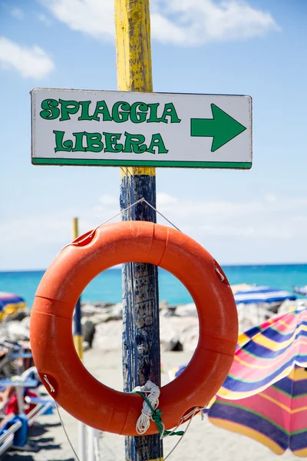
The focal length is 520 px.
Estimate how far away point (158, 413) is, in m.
2.168
